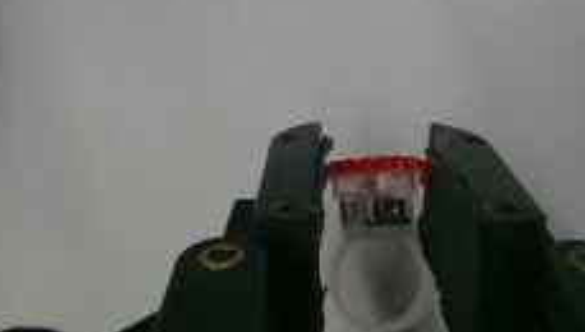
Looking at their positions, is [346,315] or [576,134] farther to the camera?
[576,134]

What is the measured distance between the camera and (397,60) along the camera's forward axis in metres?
0.143

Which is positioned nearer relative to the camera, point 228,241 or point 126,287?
point 228,241

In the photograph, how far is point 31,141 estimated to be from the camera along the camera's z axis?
6.15 inches

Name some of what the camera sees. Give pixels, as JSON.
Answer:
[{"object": "red-topped translucent plastic ring", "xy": [379, 205]}]

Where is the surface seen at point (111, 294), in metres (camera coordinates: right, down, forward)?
(-0.044, 0.031, 0.140)

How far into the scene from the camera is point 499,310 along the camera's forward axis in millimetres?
75

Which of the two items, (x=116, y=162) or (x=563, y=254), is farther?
(x=116, y=162)

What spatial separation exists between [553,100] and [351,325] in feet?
0.241

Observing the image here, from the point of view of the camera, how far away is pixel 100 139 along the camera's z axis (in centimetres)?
15.2

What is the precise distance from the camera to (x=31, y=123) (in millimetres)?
158

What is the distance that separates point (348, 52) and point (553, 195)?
0.203ft

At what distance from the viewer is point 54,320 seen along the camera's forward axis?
141 millimetres

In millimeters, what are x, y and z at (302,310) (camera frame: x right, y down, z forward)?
(1, 20, 77)

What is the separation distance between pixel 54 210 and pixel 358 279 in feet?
0.286

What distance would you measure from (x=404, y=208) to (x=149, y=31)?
101 millimetres

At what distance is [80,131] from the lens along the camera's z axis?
0.506ft

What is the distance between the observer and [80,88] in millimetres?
158
